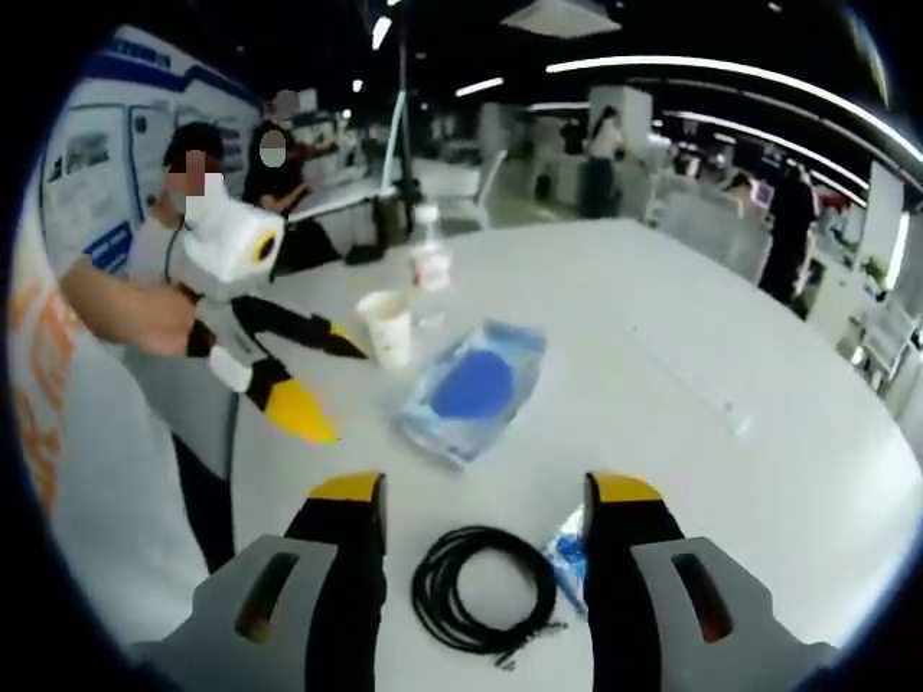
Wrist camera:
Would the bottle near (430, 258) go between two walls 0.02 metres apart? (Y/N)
N.

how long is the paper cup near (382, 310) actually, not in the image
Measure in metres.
0.097 metres.

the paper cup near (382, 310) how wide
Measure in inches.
2.0 inches.

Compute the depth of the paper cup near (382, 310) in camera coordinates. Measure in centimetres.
37.9 centimetres.

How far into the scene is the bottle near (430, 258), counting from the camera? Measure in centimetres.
38.7 centimetres.

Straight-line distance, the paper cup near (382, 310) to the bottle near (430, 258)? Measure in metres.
0.091 metres.

